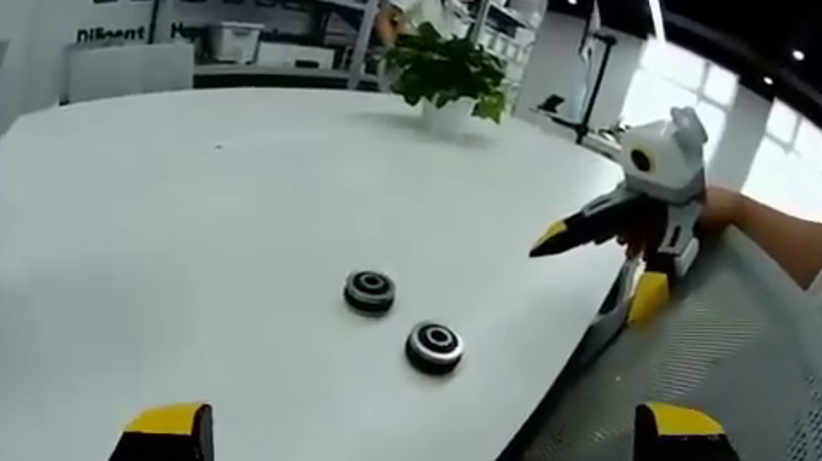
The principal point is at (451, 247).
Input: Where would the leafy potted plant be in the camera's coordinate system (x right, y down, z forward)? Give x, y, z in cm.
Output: (2.7, -45.0, 89.5)
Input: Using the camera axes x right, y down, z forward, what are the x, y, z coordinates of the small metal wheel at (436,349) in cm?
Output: (-0.1, 7.7, 25.9)
